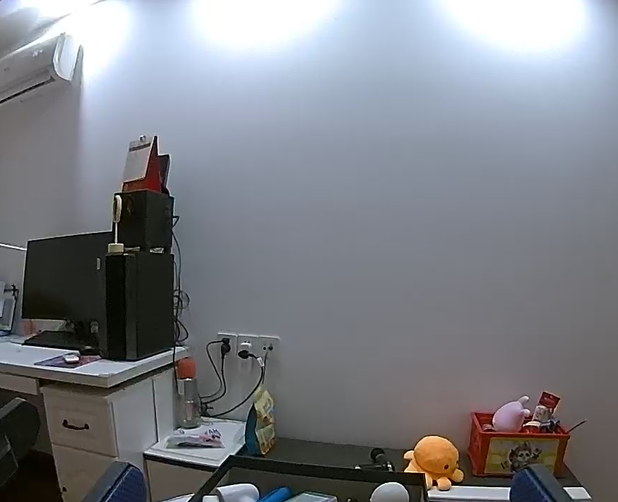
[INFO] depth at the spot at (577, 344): 136.6 cm
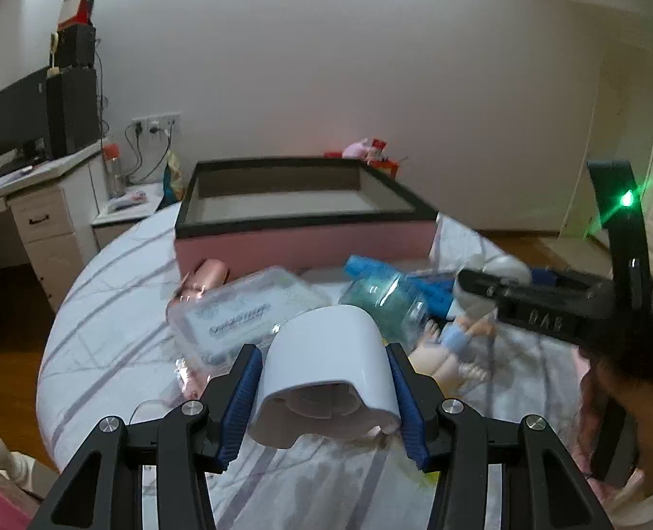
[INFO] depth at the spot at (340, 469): 13.4 cm
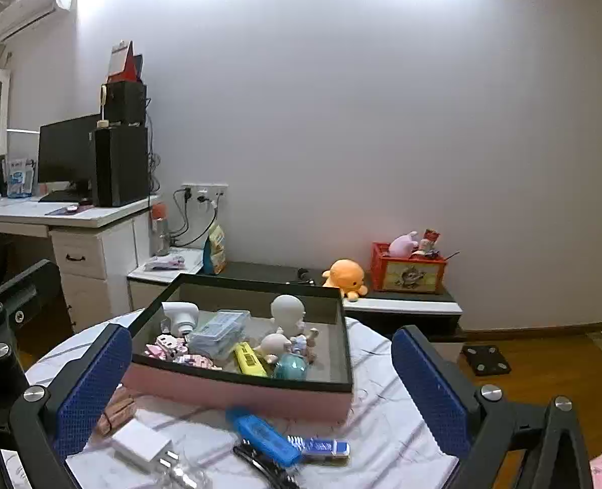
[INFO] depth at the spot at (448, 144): 135.3 cm
